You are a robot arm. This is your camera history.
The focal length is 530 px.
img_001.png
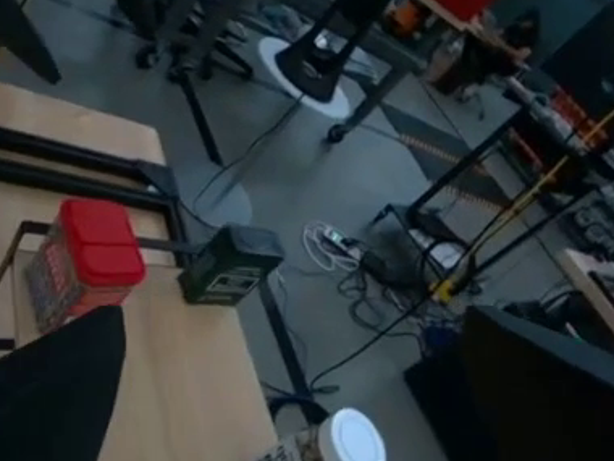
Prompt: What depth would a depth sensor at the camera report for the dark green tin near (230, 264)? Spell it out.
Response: forty-three centimetres

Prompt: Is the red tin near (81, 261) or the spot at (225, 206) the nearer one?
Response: the red tin near (81, 261)

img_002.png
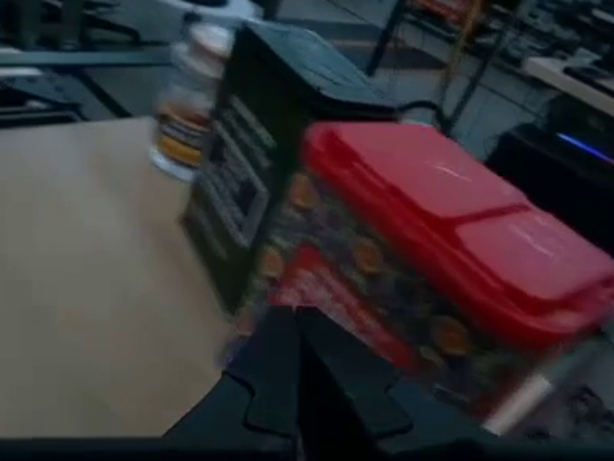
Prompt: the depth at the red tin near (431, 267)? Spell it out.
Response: ten centimetres

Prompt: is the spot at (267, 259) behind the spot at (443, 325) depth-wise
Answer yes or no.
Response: yes

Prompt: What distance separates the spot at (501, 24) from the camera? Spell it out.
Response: two hundred thirty-six centimetres

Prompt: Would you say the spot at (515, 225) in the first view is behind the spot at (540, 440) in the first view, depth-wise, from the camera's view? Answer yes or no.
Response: yes

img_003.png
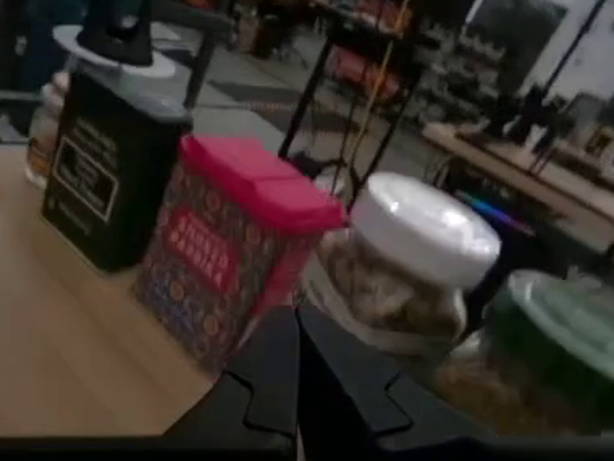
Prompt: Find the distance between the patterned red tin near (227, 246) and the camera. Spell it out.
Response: twenty-one centimetres

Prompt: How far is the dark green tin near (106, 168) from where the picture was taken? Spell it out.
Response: twenty-two centimetres

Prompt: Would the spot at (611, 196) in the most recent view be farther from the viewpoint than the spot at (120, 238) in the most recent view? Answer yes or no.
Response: yes

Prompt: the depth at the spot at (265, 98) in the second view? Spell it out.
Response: fifteen centimetres

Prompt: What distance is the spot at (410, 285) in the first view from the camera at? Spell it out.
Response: two hundred sixty-seven centimetres

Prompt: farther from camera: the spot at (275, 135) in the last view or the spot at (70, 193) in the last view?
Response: the spot at (275, 135) in the last view

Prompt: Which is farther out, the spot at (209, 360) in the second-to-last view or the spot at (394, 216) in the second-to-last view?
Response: the spot at (209, 360) in the second-to-last view

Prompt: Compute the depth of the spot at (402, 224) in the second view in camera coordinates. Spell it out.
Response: eleven centimetres

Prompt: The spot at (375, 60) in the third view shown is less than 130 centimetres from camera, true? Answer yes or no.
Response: no

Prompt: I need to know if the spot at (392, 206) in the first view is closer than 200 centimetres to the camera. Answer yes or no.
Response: no

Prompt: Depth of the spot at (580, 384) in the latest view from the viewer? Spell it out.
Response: thirteen centimetres

